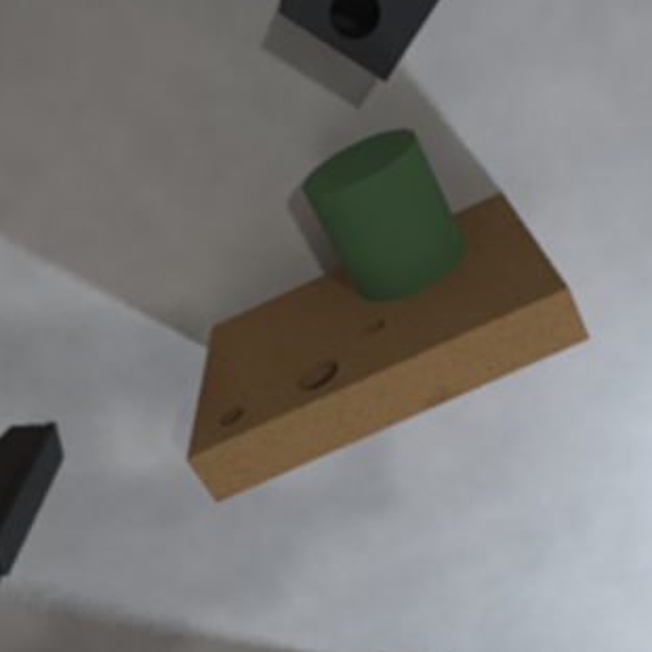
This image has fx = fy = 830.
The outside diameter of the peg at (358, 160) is 4.6 cm.
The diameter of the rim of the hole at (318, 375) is 1.6 cm.
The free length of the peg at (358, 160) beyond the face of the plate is 4.8 cm.
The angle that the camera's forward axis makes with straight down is 28°.
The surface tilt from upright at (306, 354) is 0°.
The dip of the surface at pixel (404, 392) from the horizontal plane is 0°.
